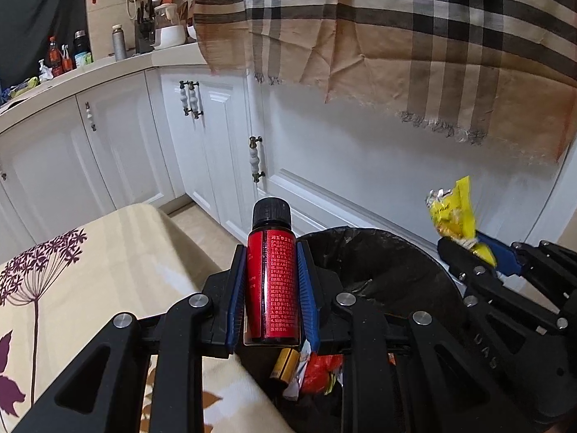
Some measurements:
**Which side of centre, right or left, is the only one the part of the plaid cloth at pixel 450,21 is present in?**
Right.

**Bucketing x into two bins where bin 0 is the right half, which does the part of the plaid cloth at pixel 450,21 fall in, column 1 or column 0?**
Column 0.

